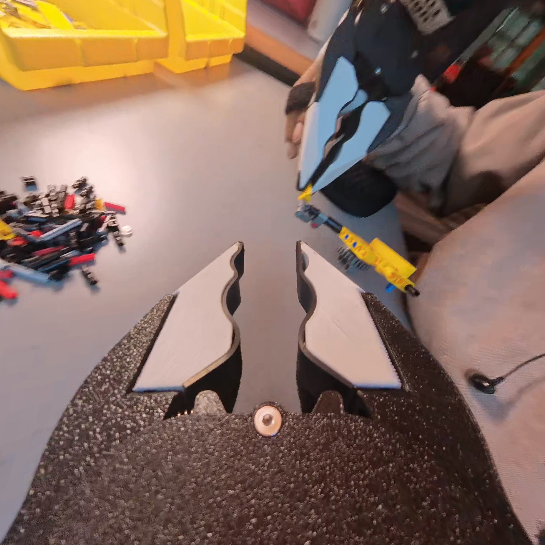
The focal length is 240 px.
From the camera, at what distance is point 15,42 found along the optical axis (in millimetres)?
202

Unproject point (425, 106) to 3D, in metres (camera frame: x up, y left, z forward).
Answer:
(0.203, -0.186, 0.285)

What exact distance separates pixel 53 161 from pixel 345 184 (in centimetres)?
32.8

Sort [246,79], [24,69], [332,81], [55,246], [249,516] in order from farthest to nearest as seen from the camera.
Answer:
[246,79], [24,69], [332,81], [55,246], [249,516]

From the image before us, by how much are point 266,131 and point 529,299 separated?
1.274 ft

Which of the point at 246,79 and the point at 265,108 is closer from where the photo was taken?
the point at 265,108

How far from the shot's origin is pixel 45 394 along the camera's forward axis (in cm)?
12.5

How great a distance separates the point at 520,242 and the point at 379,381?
0.738 ft

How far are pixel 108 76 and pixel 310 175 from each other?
1.026ft

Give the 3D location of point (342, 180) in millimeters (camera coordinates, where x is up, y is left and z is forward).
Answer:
(136, -103, 345)

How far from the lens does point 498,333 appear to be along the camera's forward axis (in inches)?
7.03

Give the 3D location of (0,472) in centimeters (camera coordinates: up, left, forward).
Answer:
(-8.7, 11.9, 10.6)

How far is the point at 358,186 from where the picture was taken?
352 millimetres

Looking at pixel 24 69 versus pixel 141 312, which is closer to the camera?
pixel 141 312

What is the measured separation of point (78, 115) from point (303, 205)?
0.26m

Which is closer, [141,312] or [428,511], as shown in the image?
[428,511]

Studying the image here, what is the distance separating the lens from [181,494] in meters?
0.04

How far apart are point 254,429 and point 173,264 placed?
0.17 metres

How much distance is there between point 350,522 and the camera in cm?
4.0

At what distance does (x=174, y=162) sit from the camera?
0.866 feet

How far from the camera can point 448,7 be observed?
0.16 metres

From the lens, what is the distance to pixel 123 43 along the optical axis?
277 millimetres

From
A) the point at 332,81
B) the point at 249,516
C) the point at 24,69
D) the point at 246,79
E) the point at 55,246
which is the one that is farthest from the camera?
the point at 246,79
